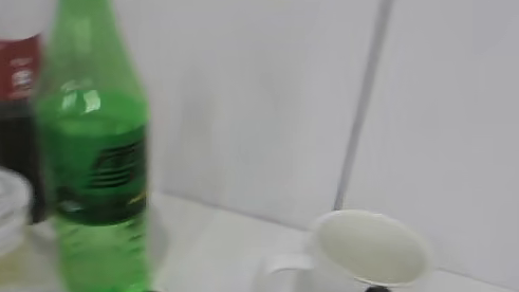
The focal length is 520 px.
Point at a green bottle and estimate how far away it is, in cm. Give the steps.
Pixel: (90, 102)
Opposite edges: (43, 161), (145, 150)
Span in pixels = sqrt((145 - 43)**2 + (161 - 150)**2) = 103 px
True span ~ 5.4 cm
Depth = focal length * true span / span in pixels = 520 * 5.4 / 103 = 27.3 cm
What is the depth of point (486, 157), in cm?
40.4
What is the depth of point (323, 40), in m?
0.390
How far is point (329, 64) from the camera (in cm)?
39.9
